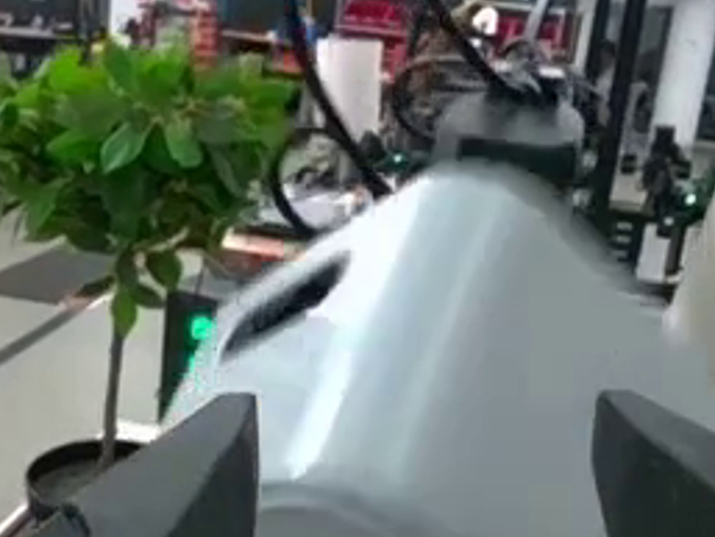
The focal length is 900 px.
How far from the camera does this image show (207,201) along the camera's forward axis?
602 mm

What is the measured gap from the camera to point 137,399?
10.189 ft

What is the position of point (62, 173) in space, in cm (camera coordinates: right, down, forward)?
(-19.5, -6.2, 59.7)

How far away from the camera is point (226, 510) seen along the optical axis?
0.083 m

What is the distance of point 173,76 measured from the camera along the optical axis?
59.9 cm

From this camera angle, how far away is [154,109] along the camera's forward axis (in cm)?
57.4

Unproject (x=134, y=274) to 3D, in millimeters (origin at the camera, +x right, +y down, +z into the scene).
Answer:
(-157, 4, 634)

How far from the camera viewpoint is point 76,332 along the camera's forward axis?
3.719m

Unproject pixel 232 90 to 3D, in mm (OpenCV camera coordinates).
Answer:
(-87, -123, 628)

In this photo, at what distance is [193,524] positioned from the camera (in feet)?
0.241

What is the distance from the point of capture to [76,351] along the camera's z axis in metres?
3.526

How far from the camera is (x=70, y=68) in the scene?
0.599 meters
